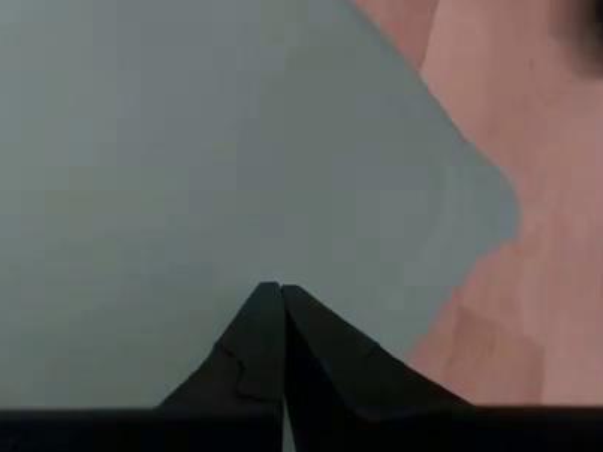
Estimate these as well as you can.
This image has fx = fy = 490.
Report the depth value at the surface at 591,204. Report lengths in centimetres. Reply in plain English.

The surface at 591,204 sits 27.4 centimetres from the camera.

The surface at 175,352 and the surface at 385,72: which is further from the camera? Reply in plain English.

Of the surface at 175,352 and the surface at 385,72, the one with the larger depth is the surface at 385,72.

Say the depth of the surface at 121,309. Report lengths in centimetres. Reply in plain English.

From the viewpoint of this photo, the surface at 121,309 is 16.5 centimetres away.

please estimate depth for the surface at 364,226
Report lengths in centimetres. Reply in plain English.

The surface at 364,226 sits 22.3 centimetres from the camera.

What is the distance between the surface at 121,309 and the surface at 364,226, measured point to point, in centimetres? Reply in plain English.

distance from the surface at 121,309 to the surface at 364,226 is roughly 11.2 centimetres

